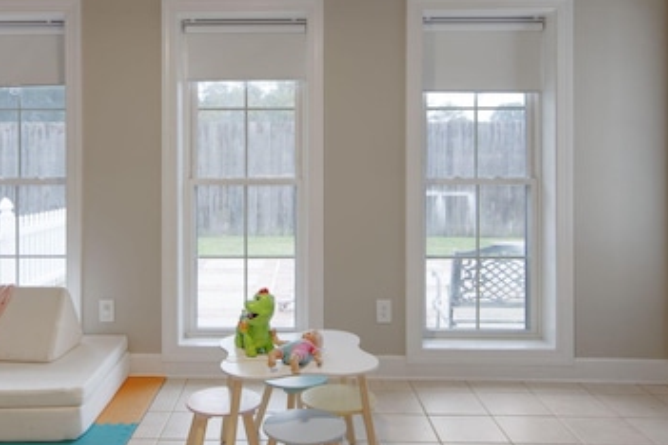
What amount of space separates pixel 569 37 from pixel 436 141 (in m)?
0.91

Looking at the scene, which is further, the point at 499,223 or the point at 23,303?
the point at 499,223

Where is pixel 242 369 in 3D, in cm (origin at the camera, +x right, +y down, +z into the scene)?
(-34, 53, 219)

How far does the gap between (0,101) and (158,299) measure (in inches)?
60.0

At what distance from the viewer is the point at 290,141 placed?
3409 millimetres

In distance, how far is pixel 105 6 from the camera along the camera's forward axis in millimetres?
3097

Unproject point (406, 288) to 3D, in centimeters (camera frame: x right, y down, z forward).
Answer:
(39, 35, 336)

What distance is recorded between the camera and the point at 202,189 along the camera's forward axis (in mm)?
3424

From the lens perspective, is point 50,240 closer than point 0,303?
No

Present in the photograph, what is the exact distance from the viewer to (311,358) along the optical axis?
228 cm

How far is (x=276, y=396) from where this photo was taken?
3203 millimetres

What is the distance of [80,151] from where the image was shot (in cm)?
316

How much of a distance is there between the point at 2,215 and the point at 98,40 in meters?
1.22

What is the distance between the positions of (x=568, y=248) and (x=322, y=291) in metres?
1.37

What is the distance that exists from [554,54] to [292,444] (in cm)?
252

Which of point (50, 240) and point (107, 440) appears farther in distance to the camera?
point (50, 240)

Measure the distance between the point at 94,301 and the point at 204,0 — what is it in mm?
1811

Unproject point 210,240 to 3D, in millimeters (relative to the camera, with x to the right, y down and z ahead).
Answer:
(-747, 101, 3467)

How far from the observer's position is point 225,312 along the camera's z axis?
11.6ft

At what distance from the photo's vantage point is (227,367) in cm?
221

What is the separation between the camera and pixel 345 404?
2.36 m
